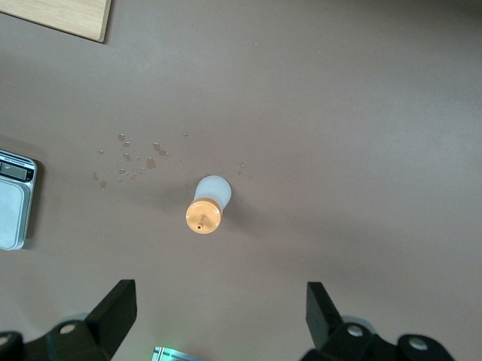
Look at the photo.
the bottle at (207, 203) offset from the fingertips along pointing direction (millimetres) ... 275
